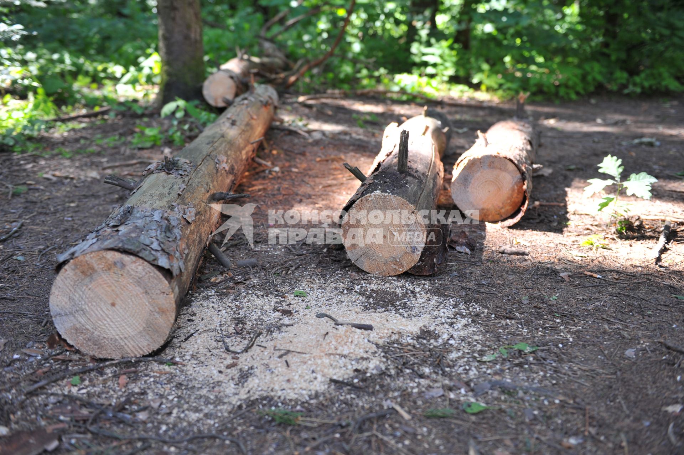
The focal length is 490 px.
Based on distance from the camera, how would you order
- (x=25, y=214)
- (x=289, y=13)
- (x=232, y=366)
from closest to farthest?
1. (x=232, y=366)
2. (x=25, y=214)
3. (x=289, y=13)

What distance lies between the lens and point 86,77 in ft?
25.2

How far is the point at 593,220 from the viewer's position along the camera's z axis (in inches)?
171

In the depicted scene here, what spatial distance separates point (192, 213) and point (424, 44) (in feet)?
24.9

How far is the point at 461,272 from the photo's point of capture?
359cm

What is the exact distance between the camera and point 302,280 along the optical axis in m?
3.49

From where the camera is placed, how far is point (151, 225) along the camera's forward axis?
2.82 m

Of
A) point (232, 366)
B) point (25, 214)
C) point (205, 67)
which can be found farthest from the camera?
point (205, 67)

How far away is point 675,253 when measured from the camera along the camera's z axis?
3676 mm

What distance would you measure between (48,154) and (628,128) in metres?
7.89

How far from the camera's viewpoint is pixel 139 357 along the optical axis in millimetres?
2682

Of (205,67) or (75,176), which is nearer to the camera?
(75,176)

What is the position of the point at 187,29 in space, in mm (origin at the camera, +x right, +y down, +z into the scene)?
(-1998, -2561, 6312)

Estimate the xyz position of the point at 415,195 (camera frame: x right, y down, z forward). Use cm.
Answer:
(52, -23, 347)

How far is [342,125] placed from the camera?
692 centimetres

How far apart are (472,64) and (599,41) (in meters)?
2.55

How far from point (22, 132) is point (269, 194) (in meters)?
3.19

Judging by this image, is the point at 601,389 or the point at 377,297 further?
the point at 377,297

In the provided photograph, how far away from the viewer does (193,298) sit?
3250mm

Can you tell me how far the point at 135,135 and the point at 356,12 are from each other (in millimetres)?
5531

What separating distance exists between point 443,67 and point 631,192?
607 cm

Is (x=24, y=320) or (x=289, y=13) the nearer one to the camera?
(x=24, y=320)

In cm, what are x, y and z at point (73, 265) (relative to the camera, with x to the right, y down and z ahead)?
(-138, 20, 252)
